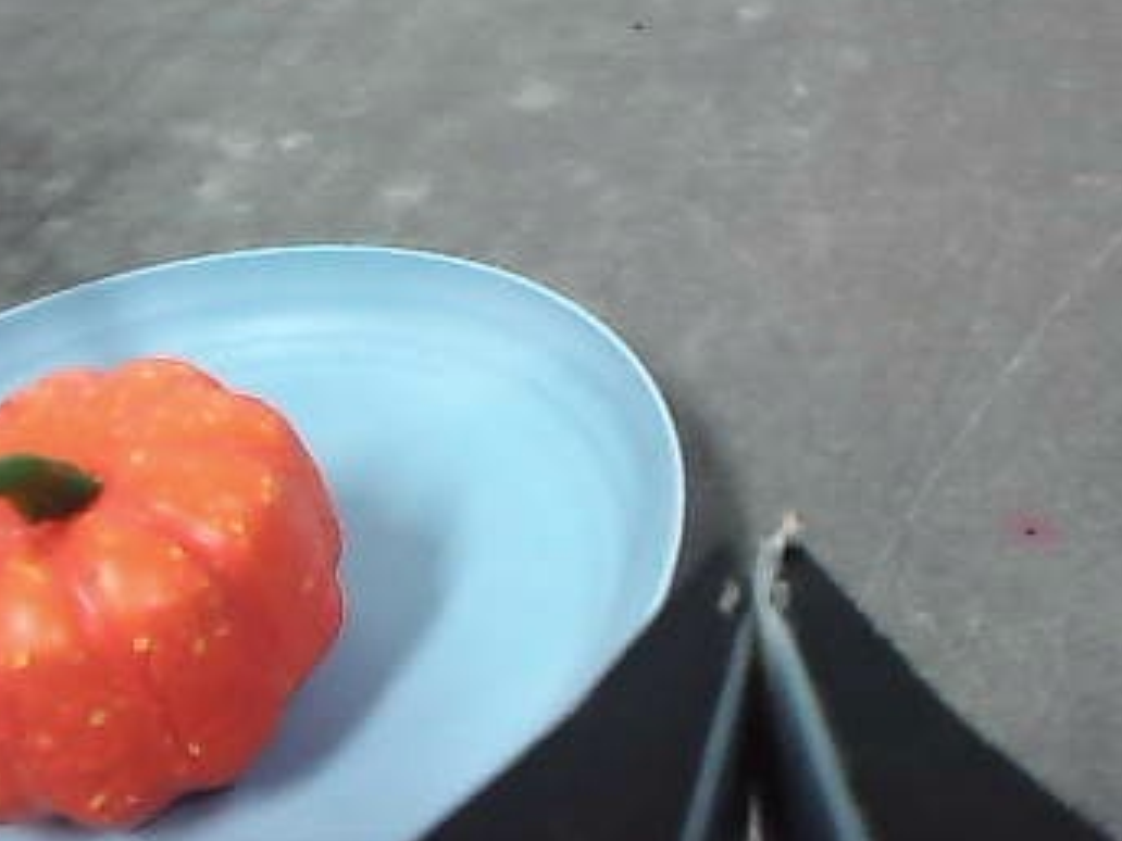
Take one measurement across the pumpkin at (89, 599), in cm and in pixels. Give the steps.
Actual span ~ 7.8 cm
Edges: (11, 392), (167, 807)
Apparent span = sqrt((167 - 11)**2 + (807 - 392)**2) = 443 px
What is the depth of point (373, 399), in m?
0.34
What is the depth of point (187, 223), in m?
0.42
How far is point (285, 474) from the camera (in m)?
0.25
